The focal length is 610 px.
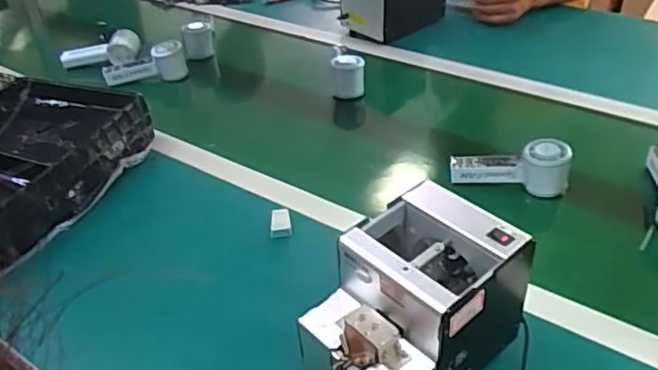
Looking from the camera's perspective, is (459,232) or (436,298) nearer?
(436,298)

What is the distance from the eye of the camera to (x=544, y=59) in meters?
1.107

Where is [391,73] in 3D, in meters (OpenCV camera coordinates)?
(0.120, -0.213, 1.166)

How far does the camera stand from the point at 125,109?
0.922 meters

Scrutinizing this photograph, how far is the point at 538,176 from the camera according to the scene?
802 millimetres

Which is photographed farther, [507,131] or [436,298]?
[507,131]

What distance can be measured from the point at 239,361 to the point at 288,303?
0.094 metres

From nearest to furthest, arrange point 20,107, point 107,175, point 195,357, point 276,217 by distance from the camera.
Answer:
point 195,357 < point 276,217 < point 107,175 < point 20,107

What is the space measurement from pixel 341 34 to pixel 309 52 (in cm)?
7.4

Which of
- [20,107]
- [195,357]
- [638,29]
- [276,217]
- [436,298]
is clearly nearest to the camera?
[436,298]

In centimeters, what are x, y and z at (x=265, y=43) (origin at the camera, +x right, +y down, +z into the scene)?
(-13.6, -30.3, 129.8)

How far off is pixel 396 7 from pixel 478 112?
0.335 m

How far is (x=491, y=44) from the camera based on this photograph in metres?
1.171

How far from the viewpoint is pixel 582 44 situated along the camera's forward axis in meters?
1.132

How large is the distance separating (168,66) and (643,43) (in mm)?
891

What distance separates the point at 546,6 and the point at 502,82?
31.7 centimetres

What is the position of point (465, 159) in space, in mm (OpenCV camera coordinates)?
(187, -35, 837)

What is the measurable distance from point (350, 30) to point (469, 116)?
34.7cm

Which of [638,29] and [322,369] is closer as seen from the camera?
[322,369]

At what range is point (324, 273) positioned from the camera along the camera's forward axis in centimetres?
71.1

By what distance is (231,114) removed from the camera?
3.865 ft

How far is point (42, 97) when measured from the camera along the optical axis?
100.7 centimetres

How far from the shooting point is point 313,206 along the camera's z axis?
0.820 meters
